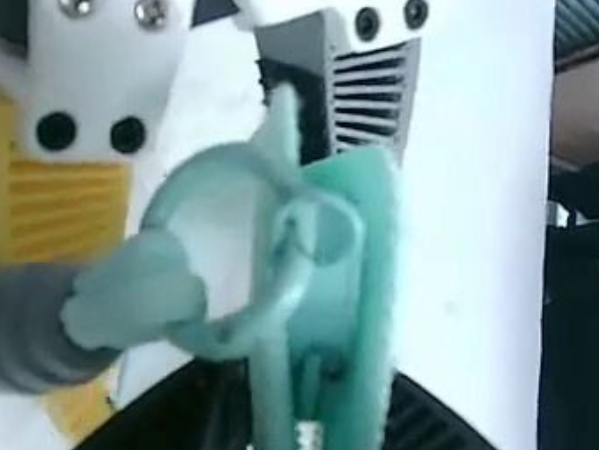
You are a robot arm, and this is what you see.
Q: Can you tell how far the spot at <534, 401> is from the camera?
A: Roughly 654 millimetres.
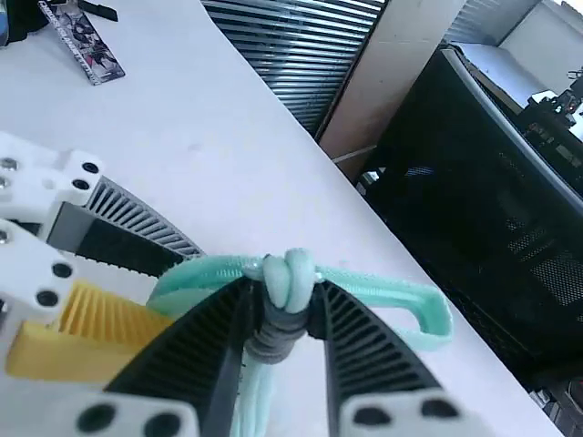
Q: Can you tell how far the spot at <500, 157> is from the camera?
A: Roughly 547 millimetres.
